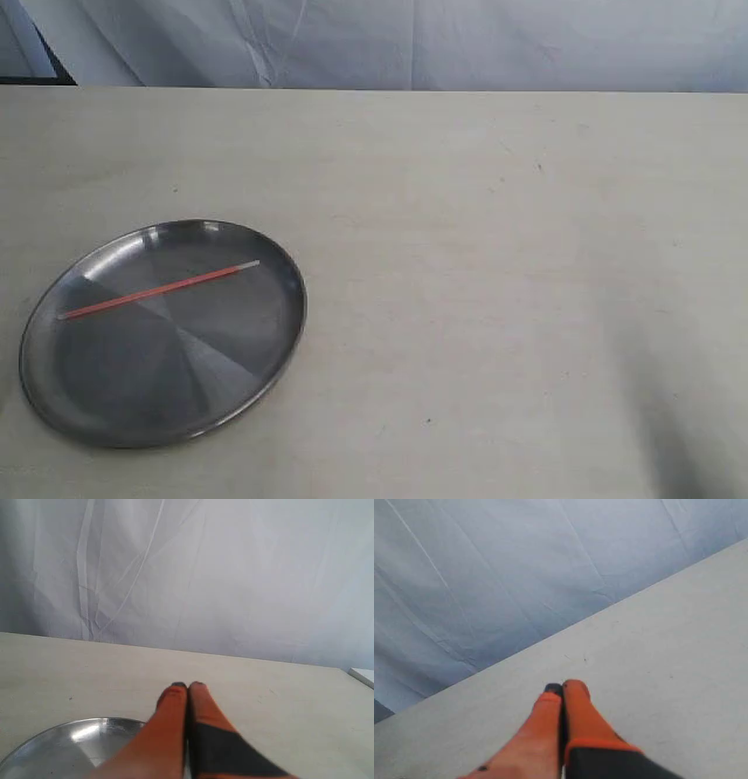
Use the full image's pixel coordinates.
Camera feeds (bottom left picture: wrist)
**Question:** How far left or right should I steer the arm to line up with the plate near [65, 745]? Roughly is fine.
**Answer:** 5 inches to the left.

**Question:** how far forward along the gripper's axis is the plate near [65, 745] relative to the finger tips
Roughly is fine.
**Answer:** ~6 inches.

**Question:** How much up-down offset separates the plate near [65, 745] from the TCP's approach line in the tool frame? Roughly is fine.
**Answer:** 6 inches down.

